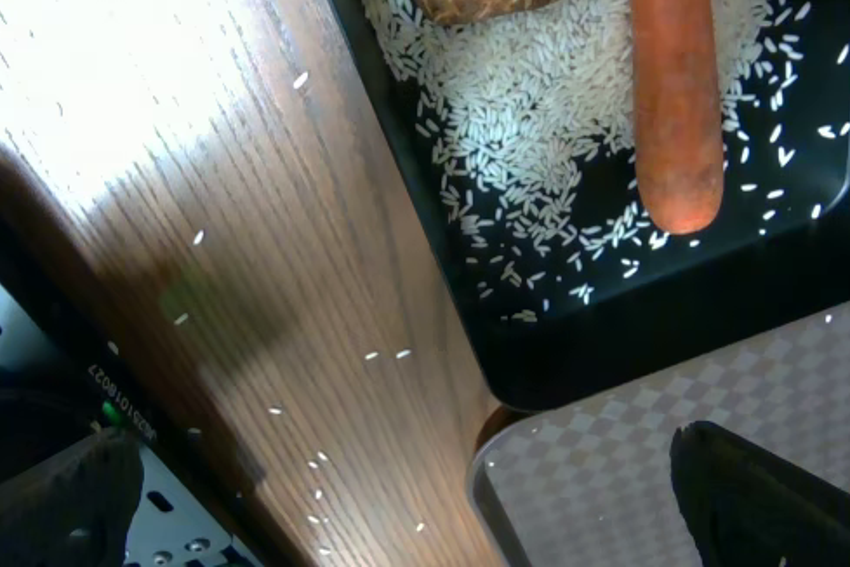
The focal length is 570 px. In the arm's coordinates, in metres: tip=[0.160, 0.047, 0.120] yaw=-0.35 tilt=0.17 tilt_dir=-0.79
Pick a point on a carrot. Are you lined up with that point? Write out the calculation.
Carrot: pixel (678, 152)
Going straight down, the gripper lands at: (351, 166)
Offset right in the image: about 0.108 m
Offset up in the image: about 0.013 m
Image right, in the arm's axes = (cos(yaw), sin(yaw)) = (cos(-0.35), sin(-0.35)) = (0.939, -0.343)
Image up, in the arm's axes = (-sin(yaw), cos(yaw)) = (0.343, 0.939)
Move = offset right * image right + offset up * image up = 0.108 * (0.939, -0.343) + 0.013 * (0.343, 0.939) = (0.106, -0.025) m
Goal = tip + move = (0.160, 0.047) + (0.106, -0.025) = (0.266, 0.022) m
Distance to move = sqrt(0.106^2 + (-0.025)^2) = 0.109 m
Lined up (within 0.02 m)? 0.109 >= 0.02, so no
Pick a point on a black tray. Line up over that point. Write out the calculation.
Black tray: pixel (718, 291)
Going straight down, the gripper lands at: (351, 166)
Offset right in the image: about 0.155 m
Offset up in the image: about -0.058 m
Image right, in the arm's axes = (cos(yaw), sin(yaw)) = (cos(-0.35), sin(-0.35)) = (0.939, -0.343)
Image up, in the arm's axes = (-sin(yaw), cos(yaw)) = (0.343, 0.939)
Move = offset right * image right + offset up * image up = 0.155 * (0.939, -0.343) + (-0.058) * (0.343, 0.939) = (0.126, -0.108) m
Goal = tip + move = (0.160, 0.047) + (0.126, -0.108) = (0.286, -0.061) m
Distance to move = sqrt(0.126^2 + (-0.108)^2) = 0.166 m
Already lined up (within 0.02 m)? 0.166 >= 0.02, so no
